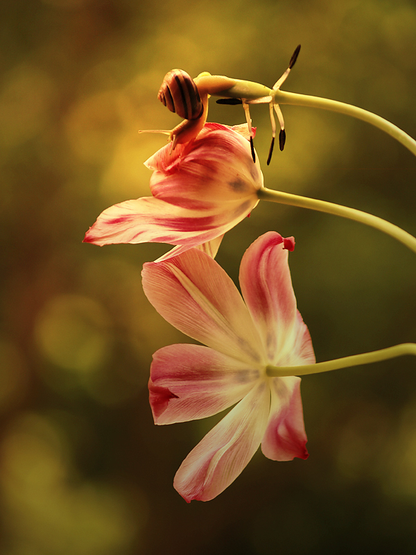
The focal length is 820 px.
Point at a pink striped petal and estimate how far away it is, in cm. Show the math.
Position in the image: (166, 222)
Edge pixels: (87, 232), (249, 212)
Span in pixels = sqrt((249 - 87)^2 + (232 - 212)^2) = 163 px
True span ≈ 5.8 cm
Depth = focal length * true span / span in pixels = 820 * 5.8 / 163 = 29.2 cm
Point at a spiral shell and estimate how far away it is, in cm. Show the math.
Position in the image: (181, 95)
Edge pixels: (166, 73), (197, 118)
Span in pixels = sqrt((197 - 166)^2 + (118 - 73)^2) = 55 px
True span ≈ 1.9 cm
Depth = focal length * true span / span in pixels = 820 * 1.9 / 55 = 28.3 cm
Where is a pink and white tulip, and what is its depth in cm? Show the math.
Position in the image: (229, 361)
Edge pixels: (229, 483), (248, 248)
Span in pixels = sqrt((248 - 229)^2 + (483 - 248)^2) = 236 px
True span ≈ 8.9 cm
Depth = focal length * true span / span in pixels = 820 * 8.9 / 236 = 30.9 cm
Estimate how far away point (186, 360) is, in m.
0.300
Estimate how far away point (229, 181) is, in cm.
29.3
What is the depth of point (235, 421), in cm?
30.8
